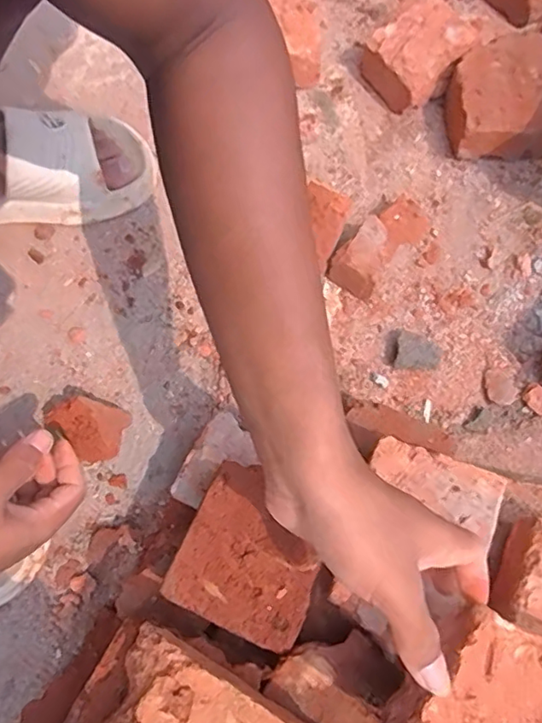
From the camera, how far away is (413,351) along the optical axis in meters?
0.56

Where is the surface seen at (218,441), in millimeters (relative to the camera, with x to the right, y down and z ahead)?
(-45, 70, 474)

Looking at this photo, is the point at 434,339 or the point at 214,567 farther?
the point at 434,339

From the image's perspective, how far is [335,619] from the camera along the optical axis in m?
0.43

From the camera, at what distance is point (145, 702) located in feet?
1.04

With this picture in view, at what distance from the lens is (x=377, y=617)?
385mm

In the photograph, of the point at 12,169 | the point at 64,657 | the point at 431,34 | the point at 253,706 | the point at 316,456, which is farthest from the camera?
the point at 431,34

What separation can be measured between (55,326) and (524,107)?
527mm

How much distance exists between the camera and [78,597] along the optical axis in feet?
1.53

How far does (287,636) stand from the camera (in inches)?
15.21

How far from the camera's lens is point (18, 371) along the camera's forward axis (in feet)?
1.82

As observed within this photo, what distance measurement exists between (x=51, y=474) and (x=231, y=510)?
15.1 cm

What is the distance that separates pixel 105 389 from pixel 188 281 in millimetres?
142

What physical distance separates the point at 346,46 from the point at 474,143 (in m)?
0.21

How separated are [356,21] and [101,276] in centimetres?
43.9

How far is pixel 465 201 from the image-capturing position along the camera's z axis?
25.72 inches

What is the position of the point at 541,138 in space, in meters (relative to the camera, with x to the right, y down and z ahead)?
(0.289, -0.233, 0.646)

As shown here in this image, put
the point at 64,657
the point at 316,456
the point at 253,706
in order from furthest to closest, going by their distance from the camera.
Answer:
1. the point at 64,657
2. the point at 253,706
3. the point at 316,456

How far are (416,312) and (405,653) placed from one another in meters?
0.39

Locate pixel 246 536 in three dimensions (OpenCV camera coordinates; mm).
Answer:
(-18, 129, 402)

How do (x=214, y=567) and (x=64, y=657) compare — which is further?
(x=64, y=657)

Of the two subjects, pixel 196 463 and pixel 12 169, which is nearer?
pixel 196 463

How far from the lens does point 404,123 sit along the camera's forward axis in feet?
2.25
